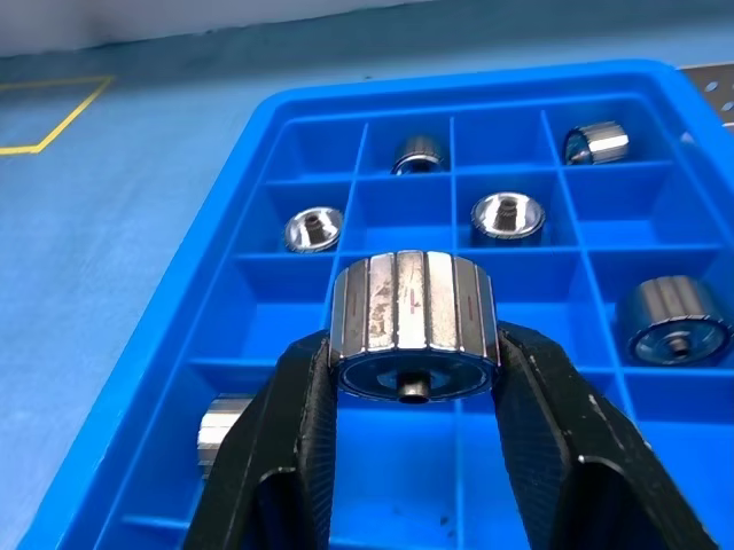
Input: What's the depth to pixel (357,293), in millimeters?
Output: Relative to the camera, pixel (357,293) sits at a depth of 94 millimeters.
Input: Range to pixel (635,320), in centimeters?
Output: In camera coordinates, pixel (635,320) has a depth of 17.2 centimeters.
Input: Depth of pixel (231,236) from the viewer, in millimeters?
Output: Relative to the camera, pixel (231,236) sits at a depth of 207 millimeters.
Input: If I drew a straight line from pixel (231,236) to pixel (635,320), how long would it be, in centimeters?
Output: The distance of pixel (231,236) from pixel (635,320) is about 17.2 centimeters.
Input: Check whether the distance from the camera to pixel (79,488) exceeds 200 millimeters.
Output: no
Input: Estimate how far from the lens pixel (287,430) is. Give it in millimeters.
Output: Pixel (287,430) has a depth from the camera of 68 millimeters.
